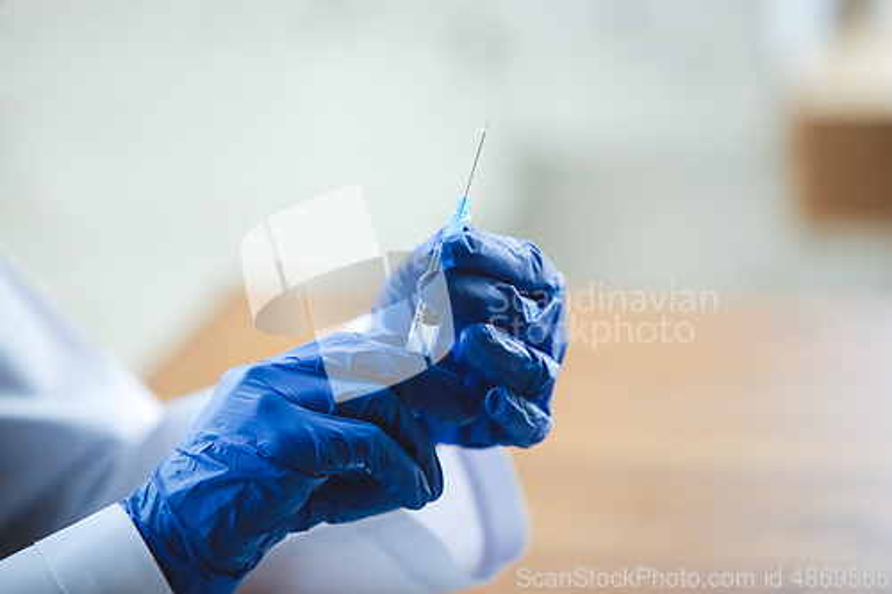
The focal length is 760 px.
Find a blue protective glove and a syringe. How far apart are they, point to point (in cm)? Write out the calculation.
Blue protective glove: at (487, 341), depth ≈ 30.3 cm
Syringe: at (423, 311), depth ≈ 31.4 cm
Offset in the image plane ≈ 2.8 cm
Depth offset = 31.4 − 30.3 = 1.1 cm
Straight-line distance = √(offset in the image plane² + depth offset²) = √(2.8² + 1.1²) = 3.0 cm
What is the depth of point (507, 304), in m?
0.32
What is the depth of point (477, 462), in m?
0.42
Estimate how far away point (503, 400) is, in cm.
31.2
